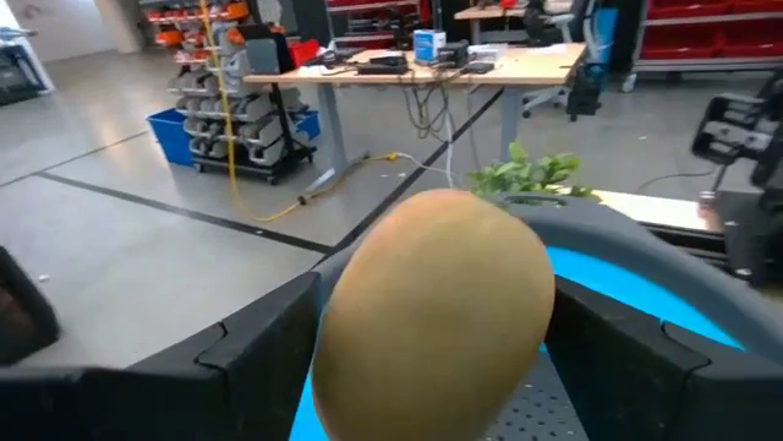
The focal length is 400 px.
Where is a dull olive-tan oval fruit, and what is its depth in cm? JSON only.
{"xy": [438, 314], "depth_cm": 7.5}
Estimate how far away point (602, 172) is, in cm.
242.5
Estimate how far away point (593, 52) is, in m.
3.049
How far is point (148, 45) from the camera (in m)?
5.647
